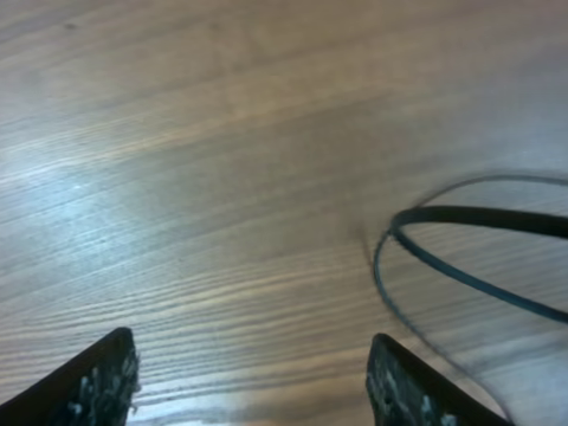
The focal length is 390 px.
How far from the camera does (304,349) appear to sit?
1.139ft

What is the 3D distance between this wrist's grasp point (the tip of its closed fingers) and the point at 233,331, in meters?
0.262

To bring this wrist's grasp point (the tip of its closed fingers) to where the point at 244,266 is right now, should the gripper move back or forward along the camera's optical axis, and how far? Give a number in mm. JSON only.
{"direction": "forward", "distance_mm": 249}

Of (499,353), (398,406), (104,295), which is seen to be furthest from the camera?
(499,353)

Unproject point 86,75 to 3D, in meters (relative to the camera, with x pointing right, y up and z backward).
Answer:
(-0.180, 0.126, -0.337)

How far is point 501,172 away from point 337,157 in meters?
0.149

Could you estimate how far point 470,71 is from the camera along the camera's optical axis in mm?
358

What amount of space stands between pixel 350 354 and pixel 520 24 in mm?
337

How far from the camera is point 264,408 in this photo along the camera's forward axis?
1.131ft

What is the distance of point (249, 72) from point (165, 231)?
162 millimetres

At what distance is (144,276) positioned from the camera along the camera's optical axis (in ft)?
1.111

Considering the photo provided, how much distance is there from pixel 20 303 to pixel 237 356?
204mm

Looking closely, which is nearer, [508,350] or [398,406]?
[398,406]

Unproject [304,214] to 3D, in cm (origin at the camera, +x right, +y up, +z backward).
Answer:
(1.8, -0.2, -34.8)

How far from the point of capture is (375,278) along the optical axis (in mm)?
351

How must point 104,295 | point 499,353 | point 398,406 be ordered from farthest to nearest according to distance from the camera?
point 499,353 > point 104,295 > point 398,406

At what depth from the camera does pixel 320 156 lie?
349 mm

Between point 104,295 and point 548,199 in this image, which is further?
point 548,199

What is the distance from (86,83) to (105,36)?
0.047m

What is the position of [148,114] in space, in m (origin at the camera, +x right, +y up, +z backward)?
(-0.123, 0.090, -0.340)

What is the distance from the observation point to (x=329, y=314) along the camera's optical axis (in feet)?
1.144

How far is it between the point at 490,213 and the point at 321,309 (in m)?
0.176

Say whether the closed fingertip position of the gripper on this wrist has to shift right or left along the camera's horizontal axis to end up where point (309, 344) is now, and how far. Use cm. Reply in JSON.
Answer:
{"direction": "right", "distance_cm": 3.0}

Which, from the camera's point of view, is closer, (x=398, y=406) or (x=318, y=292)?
(x=398, y=406)

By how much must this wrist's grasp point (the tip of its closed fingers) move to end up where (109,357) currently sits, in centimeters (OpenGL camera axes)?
(-2.8, 0.4, 1.8)

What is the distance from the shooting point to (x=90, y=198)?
33.6 cm

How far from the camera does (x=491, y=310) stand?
358 millimetres
